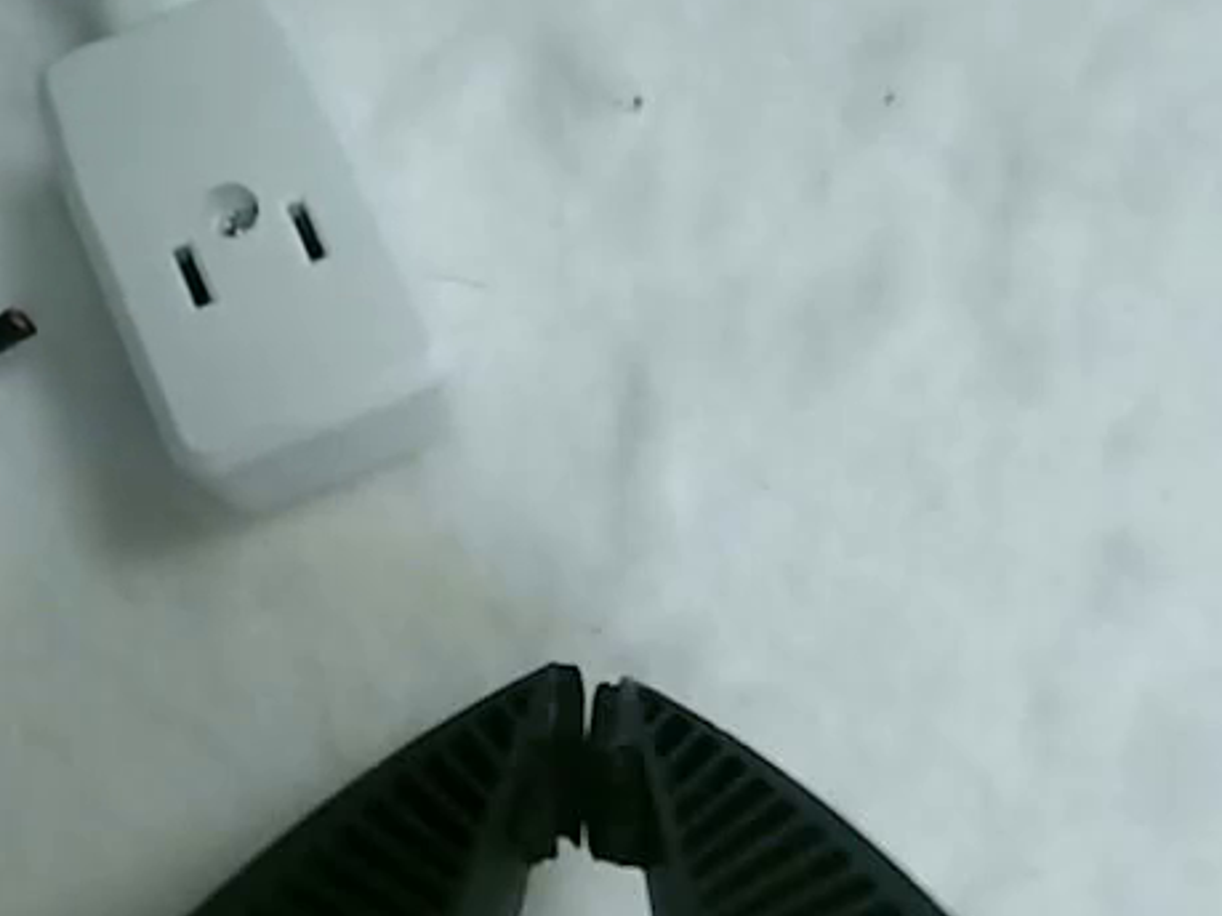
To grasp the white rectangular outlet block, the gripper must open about 28 millimeters.
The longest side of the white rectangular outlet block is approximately 53 millimeters.
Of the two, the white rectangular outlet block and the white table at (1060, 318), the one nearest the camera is the white rectangular outlet block.
